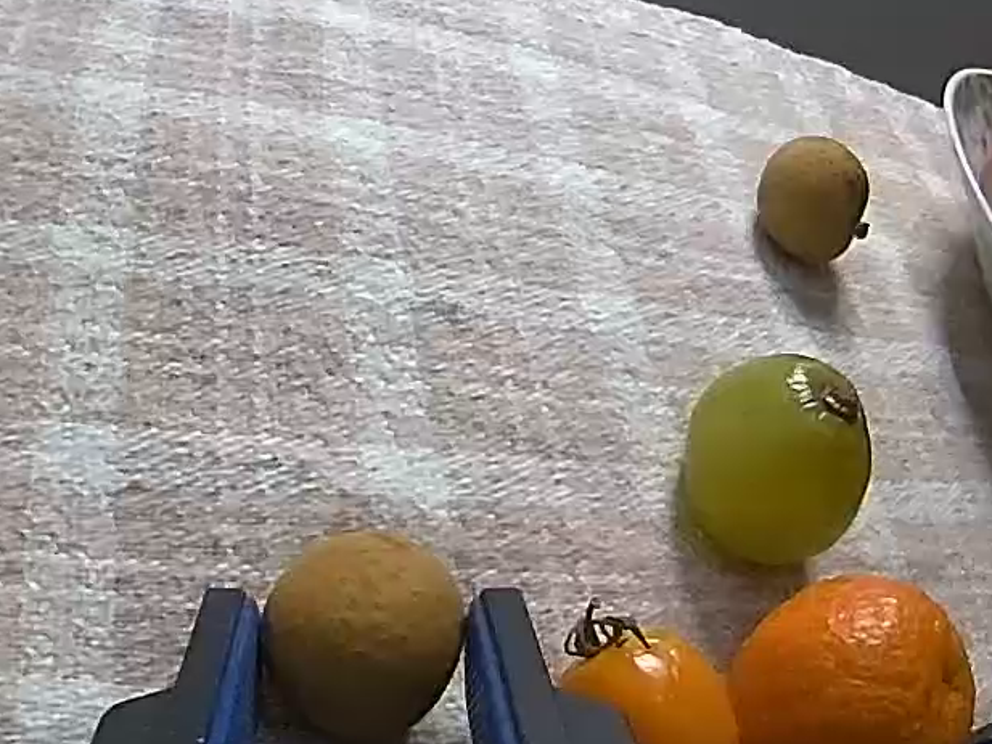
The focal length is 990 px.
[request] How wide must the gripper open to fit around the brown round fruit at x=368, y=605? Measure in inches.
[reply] 0.9 in
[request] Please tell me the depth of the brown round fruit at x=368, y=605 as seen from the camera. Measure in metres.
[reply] 0.113 m
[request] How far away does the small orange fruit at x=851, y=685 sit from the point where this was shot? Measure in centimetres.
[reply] 11.3 cm
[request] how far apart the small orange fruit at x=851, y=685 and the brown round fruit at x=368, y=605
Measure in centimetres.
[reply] 6.5 cm
